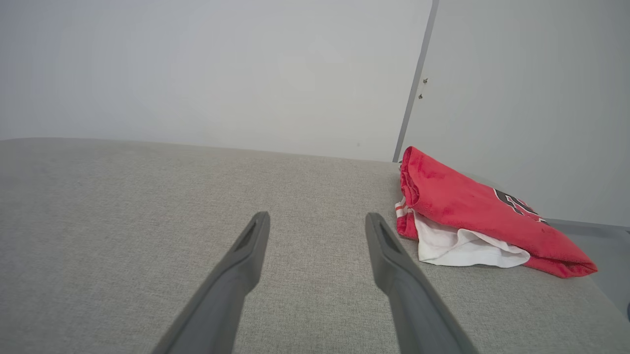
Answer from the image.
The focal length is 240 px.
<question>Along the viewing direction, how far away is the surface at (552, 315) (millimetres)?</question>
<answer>Depth: 207 mm.</answer>
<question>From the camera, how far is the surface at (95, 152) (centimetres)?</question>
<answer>It's about 40.8 cm away.</answer>
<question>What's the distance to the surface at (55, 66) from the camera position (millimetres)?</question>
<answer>559 mm from the camera.</answer>
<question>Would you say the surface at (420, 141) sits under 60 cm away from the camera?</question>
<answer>No.</answer>
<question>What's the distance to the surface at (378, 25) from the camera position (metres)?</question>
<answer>Approximately 0.525 m.</answer>
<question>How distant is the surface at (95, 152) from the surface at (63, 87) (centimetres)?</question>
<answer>About 36.4 cm, straight-line.</answer>
